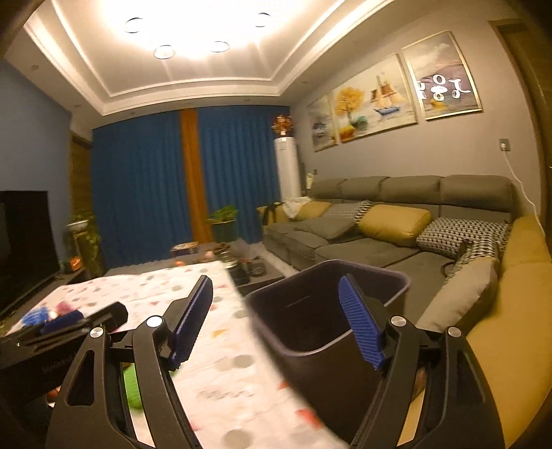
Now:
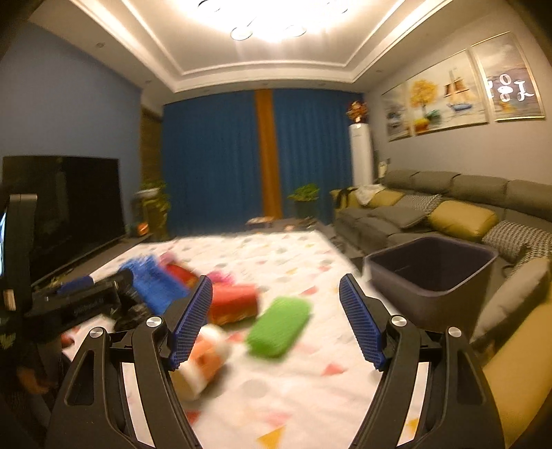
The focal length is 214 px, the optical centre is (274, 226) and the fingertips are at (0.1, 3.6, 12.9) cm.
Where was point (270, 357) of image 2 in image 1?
[137, 407]
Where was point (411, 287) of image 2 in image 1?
[278, 344]
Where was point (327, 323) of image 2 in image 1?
[193, 375]
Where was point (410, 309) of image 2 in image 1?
[289, 366]
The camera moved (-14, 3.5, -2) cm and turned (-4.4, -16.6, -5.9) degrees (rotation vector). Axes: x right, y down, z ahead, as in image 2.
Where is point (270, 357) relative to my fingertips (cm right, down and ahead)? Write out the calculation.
In image 1: (137, 407)
Lens distortion: too large to triangulate
Depth ≈ 23.4 cm
Right of the camera ≈ -0.5 cm
Down from the camera ≈ 16.6 cm
Offset = (right, down, depth) - fingertips = (-0.5, 16.6, 23.4) - (0.1, 3.6, 12.9) = (-0.6, 13.0, 10.5) cm
Between the fingers? no
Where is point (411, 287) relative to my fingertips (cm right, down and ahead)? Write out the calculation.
In image 1: (278, 344)
Lens distortion: too large to triangulate
Depth ≈ 25.2 cm
Right of the camera ≈ 19.5 cm
Down from the camera ≈ 8.8 cm
Offset = (right, down, depth) - fingertips = (19.5, 8.8, 25.2) - (0.1, 3.6, 12.9) = (19.4, 5.2, 12.3) cm
Between the fingers? no
